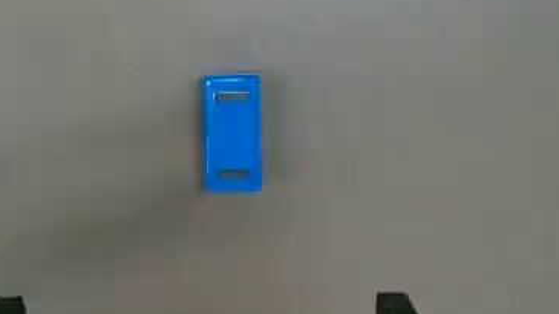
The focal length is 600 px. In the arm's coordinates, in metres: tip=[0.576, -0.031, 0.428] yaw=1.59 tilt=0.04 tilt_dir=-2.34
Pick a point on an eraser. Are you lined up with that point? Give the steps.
Eraser: at (233, 130)
Where the gripper would land: (243, 112)
Gap right in the image ≈ -0.008 m
Gap up in the image ≈ -0.017 m
Image right, in the arm's axes = (cos(yaw), sin(yaw)) = (cos(1.59), sin(1.59)) = (-0.019, 1.000)
Image up, in the arm's axes = (-sin(yaw), cos(yaw)) = (-1.000, -0.019)
Move = gap right × image right + gap up × image up = -0.008 × (-0.019, 1.000) + (-0.017) × (-1.000, -0.019) = (0.017, -0.008) m
New position = tip + move = (0.576, -0.031) + (0.017, -0.008) = (0.593, -0.039) m
Distance to move = √(0.017² + (-0.008)²) = 0.019 m
Lined up (within 0.02 m)? 0.019 < 0.02, so yes
